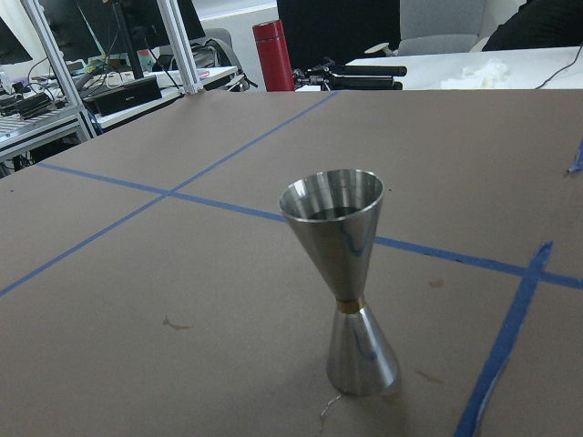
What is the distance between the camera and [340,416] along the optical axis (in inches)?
8.83

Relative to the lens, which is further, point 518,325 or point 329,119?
point 329,119

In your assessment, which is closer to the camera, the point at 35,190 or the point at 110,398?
the point at 110,398

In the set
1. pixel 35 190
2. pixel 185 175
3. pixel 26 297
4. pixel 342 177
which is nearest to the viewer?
pixel 342 177

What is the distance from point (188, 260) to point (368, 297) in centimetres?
17.2

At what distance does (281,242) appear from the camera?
0.379 meters

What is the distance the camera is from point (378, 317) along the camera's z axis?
0.279m

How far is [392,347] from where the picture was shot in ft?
0.841

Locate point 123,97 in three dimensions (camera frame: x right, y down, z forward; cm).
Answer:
(-60.8, -44.4, 152.6)

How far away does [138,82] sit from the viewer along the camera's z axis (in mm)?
1536

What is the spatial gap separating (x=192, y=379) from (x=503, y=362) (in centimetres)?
18.2

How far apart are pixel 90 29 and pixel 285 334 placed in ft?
6.643

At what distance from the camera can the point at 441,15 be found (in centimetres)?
208.5

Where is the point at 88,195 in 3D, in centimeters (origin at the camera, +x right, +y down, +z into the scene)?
(-27.6, -3.5, 57.5)

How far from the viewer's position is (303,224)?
174mm

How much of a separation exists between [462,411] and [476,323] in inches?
2.45

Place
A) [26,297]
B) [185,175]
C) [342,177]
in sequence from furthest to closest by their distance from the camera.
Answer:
[185,175], [26,297], [342,177]

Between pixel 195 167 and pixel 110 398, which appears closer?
pixel 110 398

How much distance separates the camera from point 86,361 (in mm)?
297

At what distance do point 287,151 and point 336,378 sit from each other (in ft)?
1.235

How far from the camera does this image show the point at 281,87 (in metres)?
0.929

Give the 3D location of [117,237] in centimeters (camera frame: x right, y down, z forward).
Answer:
(-18.7, 1.7, 45.2)

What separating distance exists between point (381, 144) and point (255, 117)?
11.09 inches
